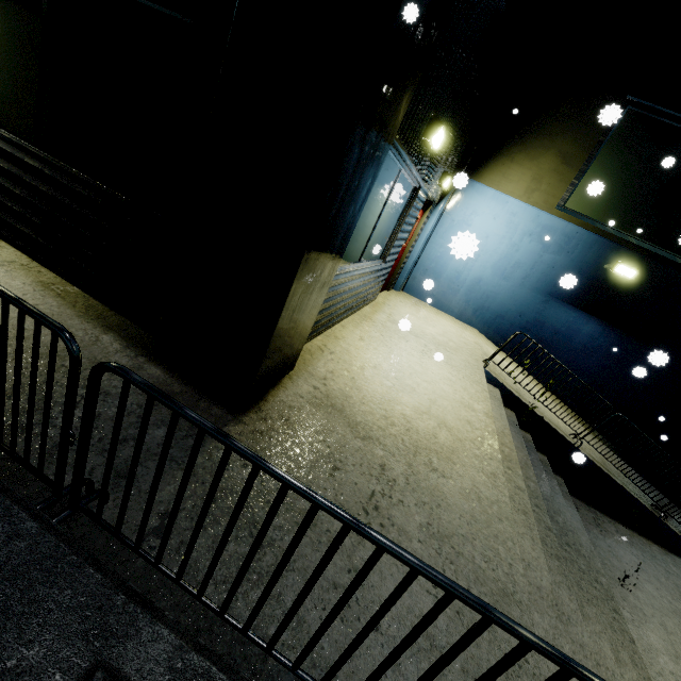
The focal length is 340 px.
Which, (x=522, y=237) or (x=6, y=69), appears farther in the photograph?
(x=522, y=237)

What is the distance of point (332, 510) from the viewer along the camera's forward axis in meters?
1.08

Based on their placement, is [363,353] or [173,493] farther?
[363,353]

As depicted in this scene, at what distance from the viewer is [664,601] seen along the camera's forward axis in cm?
533

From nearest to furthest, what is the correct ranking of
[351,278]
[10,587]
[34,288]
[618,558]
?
[10,587], [34,288], [351,278], [618,558]

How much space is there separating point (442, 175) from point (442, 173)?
0.07ft

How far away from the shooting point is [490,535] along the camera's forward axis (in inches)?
109

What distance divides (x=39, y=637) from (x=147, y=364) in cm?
210

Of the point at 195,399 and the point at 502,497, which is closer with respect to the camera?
the point at 195,399

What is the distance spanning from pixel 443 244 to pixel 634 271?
4583mm

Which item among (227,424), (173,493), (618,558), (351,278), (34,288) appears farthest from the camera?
(618,558)

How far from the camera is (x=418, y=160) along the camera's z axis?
16.0 ft

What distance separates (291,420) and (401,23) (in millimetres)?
2817

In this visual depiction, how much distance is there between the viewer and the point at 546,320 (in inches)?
375

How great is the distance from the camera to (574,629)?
2969 mm

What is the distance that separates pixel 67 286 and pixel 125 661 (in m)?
3.41

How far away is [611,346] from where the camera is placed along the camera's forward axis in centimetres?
916

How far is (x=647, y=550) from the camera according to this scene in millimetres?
6402

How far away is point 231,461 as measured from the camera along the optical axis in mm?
2340

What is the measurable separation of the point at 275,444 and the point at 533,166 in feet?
31.9

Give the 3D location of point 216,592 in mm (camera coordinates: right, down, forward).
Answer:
(-598, 1213, 1642)

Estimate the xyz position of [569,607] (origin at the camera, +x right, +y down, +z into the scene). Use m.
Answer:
(2.13, 2.48, 3.16)

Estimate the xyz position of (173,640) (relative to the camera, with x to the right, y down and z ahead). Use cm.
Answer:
(-54, 96, 110)
